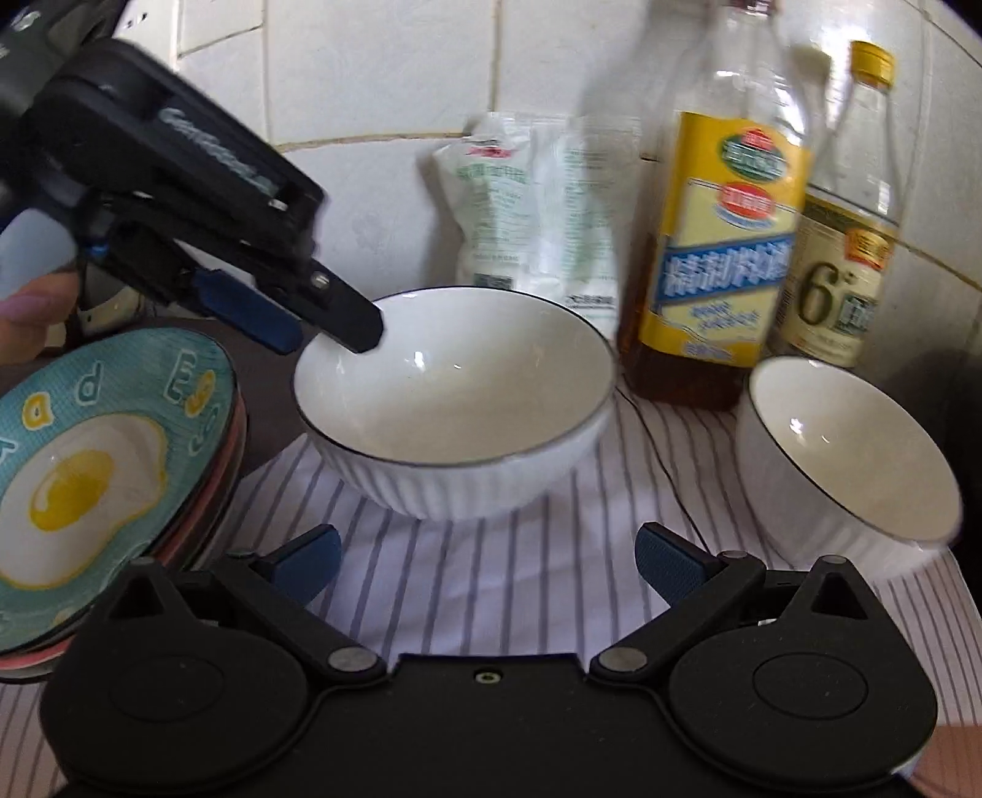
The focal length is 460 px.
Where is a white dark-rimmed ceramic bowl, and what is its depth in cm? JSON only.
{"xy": [482, 395], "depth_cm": 19.5}
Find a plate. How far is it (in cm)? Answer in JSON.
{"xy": [114, 433], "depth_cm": 17.7}
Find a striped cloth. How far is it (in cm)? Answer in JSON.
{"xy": [544, 577], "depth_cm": 16.1}
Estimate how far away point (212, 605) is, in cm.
7.4
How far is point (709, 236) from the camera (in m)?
0.191
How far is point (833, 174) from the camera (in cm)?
16.8
